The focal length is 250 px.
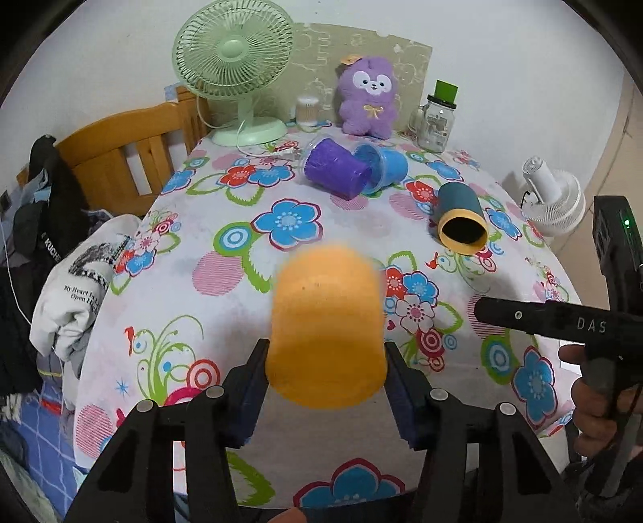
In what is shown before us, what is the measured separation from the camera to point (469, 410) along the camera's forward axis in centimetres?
6.5

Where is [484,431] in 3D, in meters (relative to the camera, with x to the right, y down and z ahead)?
(0.053, 0.050, 0.057)

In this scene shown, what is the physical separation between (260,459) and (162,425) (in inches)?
4.30

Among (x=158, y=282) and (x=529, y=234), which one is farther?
(x=529, y=234)

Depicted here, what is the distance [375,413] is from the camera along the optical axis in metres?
0.165

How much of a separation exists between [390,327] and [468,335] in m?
0.086

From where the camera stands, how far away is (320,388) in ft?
0.323

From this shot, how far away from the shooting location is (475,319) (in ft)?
0.730

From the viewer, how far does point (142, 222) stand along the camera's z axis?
276mm

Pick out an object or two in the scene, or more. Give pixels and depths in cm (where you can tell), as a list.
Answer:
- green fan (233, 72)
- orange cup (327, 326): 9.4 cm
- blue cup (382, 164): 29.2 cm
- purple cup (335, 168): 28.3 cm
- flowered tablecloth (224, 282): 22.8 cm

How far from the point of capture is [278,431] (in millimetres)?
152

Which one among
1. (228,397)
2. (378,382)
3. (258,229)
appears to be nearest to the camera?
(228,397)

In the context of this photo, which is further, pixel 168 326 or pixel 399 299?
pixel 399 299

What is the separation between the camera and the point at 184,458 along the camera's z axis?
0.126 meters

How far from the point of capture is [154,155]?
510mm

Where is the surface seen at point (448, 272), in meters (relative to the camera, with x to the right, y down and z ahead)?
(0.143, -0.009, 0.259)

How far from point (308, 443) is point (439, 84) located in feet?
2.148

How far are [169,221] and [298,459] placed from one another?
1.010ft
